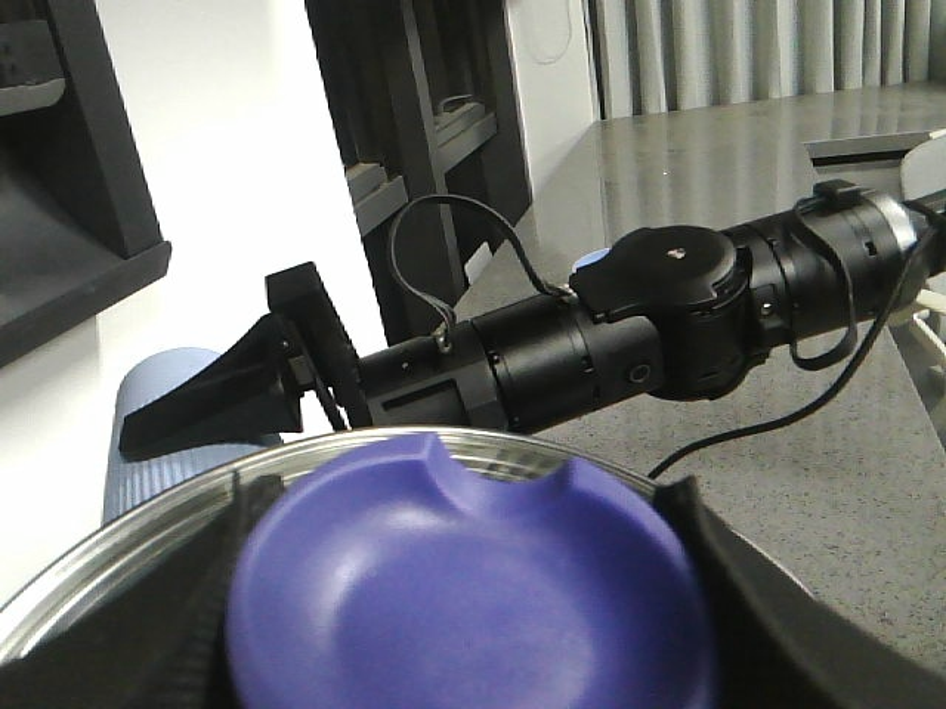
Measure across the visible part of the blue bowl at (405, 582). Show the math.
Physical span ≈ 5.2 cm
Opposite edges: (237, 571), (692, 571)
Span in pixels = 692 - 237 = 455 px
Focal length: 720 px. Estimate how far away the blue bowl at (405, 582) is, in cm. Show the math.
Distance = focal length · physical span / span in pixels = 720 · 5.2 / 455 = 8.2 cm
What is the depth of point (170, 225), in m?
0.565
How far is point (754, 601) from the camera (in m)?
0.076
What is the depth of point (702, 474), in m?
0.675
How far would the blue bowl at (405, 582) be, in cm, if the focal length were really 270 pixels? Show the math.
Distance = focal length · physical span / span in pixels = 270 · 5.2 / 455 = 3.1 cm
